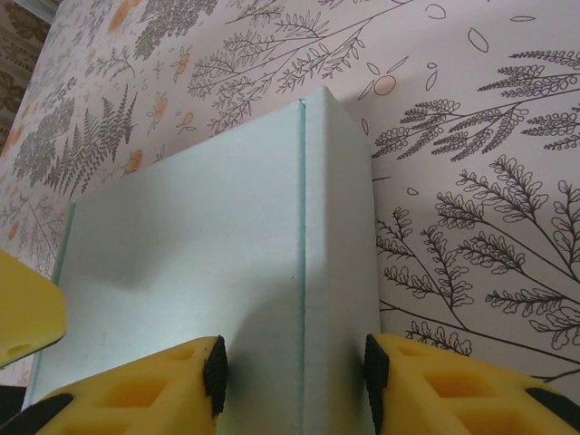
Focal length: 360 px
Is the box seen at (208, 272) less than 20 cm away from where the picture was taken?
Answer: yes
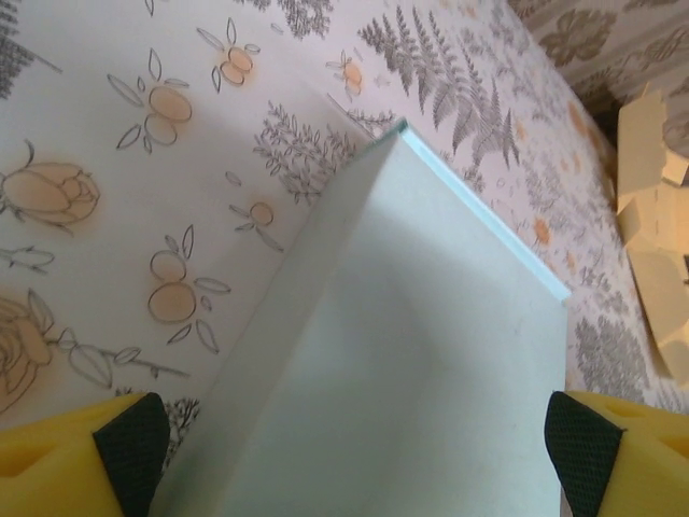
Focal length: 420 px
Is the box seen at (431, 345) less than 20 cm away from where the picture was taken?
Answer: yes
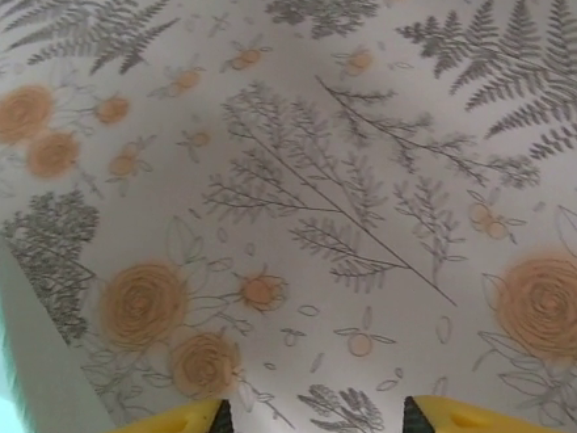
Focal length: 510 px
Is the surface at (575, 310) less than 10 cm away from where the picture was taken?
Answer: no
